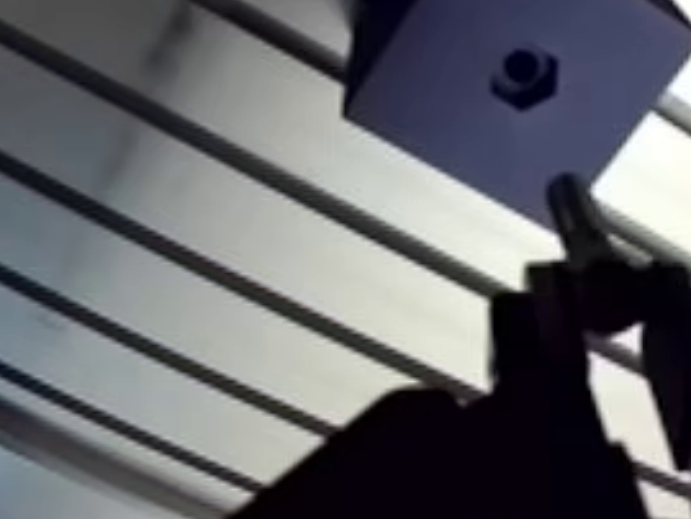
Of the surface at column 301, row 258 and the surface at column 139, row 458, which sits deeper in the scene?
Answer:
The surface at column 139, row 458.
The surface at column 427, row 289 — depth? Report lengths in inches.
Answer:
Approximately 15.3 in.
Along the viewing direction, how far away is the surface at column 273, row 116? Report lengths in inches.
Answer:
Approximately 13.9 in.
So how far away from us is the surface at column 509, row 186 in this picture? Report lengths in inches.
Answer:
Approximately 11.2 in.
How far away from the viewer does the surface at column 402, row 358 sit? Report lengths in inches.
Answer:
Approximately 16.3 in.
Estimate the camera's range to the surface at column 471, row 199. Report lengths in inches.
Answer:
Approximately 14.4 in.
